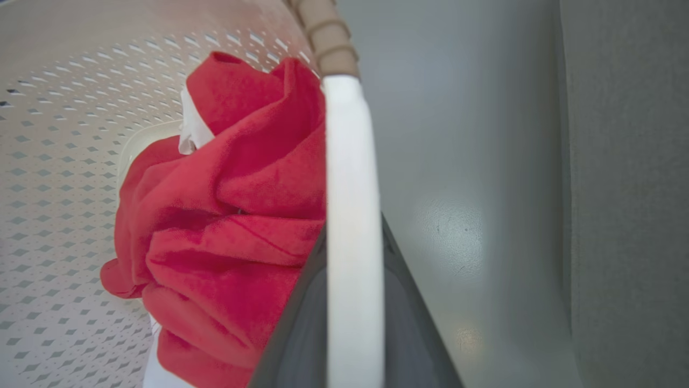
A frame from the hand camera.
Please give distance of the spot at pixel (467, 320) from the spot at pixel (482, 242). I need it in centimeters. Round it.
9 centimetres.
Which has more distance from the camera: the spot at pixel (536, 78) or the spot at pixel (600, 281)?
The spot at pixel (536, 78).
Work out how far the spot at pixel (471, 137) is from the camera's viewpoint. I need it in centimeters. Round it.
34 centimetres.
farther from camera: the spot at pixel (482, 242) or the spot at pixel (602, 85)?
The spot at pixel (482, 242).
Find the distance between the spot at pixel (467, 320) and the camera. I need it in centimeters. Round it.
30 centimetres.
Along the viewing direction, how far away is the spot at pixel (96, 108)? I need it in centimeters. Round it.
22 centimetres.
